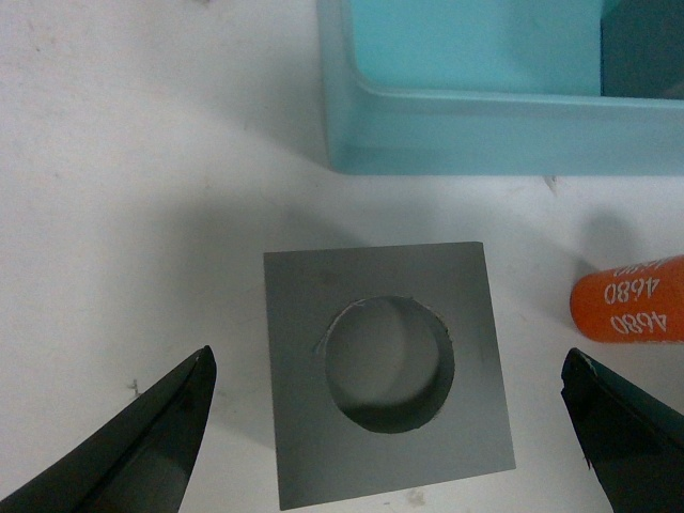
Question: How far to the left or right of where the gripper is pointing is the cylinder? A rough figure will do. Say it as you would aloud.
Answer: right by fourteen centimetres

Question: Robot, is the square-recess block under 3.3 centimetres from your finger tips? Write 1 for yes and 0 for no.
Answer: 0

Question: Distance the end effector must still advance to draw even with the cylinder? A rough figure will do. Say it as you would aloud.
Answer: ten centimetres

